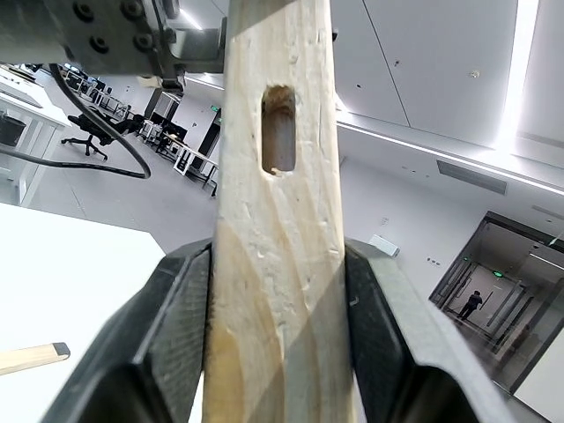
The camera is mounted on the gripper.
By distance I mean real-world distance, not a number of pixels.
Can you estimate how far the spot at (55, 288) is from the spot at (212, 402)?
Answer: 21.2 inches
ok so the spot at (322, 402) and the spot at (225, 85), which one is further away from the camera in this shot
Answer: The spot at (225, 85)
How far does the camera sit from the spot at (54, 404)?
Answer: 1.7 inches
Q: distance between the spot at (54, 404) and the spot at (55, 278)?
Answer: 22.7 inches
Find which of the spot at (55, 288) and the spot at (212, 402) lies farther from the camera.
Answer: The spot at (55, 288)
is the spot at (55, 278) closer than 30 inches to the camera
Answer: Yes
